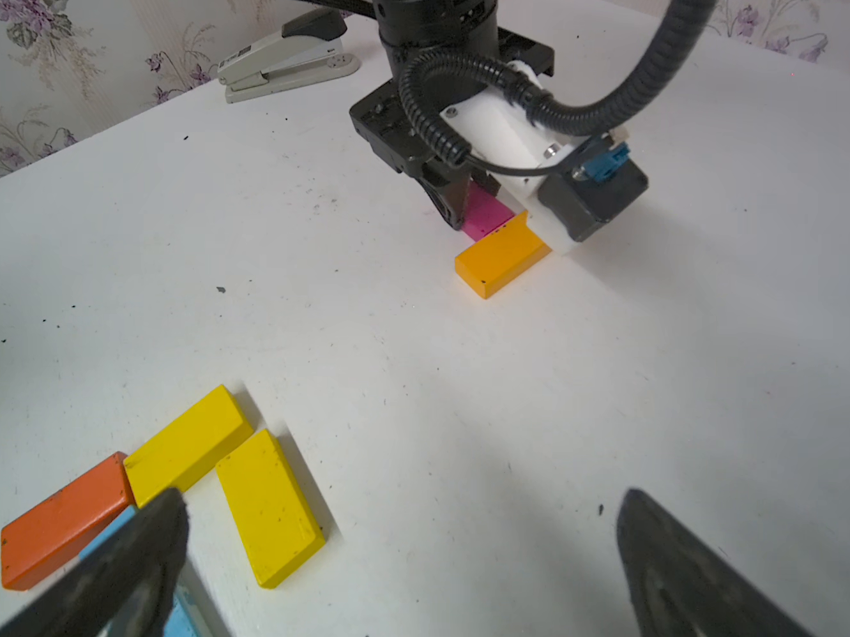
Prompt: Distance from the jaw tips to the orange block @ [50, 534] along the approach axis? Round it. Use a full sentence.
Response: The fingertips would draw level with the orange block @ [50, 534] after a forward move of 0.07 m.

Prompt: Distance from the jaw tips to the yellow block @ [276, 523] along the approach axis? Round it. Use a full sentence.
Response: The fingertips would draw level with the yellow block @ [276, 523] after a forward move of 0.06 m.

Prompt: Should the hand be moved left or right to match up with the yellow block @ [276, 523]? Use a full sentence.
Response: In this image, the yellow block @ [276, 523] sits on the gripper's left.

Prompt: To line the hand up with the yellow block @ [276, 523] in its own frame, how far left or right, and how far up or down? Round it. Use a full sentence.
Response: The gripper should go 0.05 m to the left and 0.10 m down.

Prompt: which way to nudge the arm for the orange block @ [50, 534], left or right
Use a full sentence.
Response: Relative to the gripper, the orange block @ [50, 534] is on the left.

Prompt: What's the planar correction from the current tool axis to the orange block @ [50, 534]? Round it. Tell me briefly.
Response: You'd move 0.17 m to the left and 0.12 m down.

